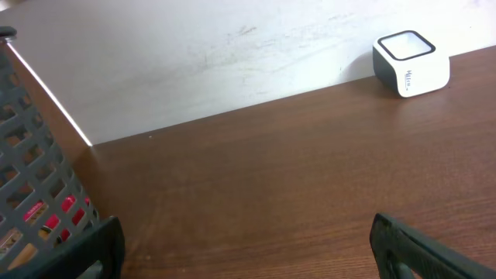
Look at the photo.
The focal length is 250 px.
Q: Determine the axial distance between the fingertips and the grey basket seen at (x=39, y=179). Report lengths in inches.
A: 5.7 inches
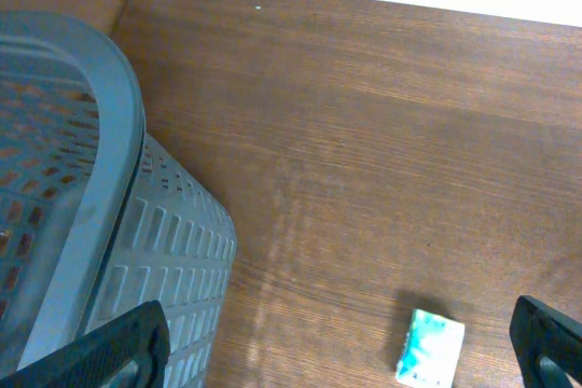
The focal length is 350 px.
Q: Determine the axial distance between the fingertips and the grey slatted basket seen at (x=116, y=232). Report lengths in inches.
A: 2.3 inches
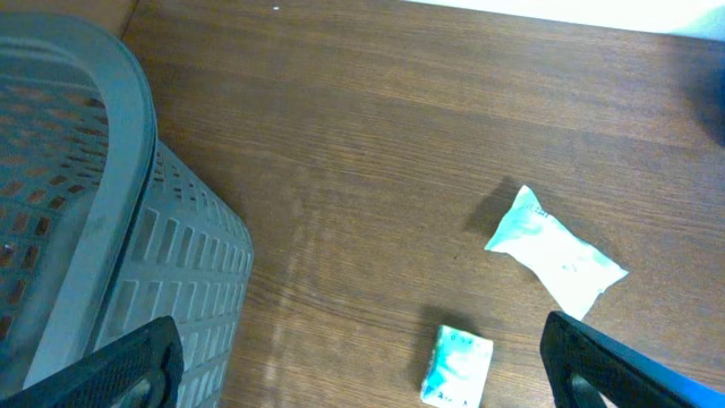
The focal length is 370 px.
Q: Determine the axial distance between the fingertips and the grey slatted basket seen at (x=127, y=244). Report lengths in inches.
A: 2.3 inches
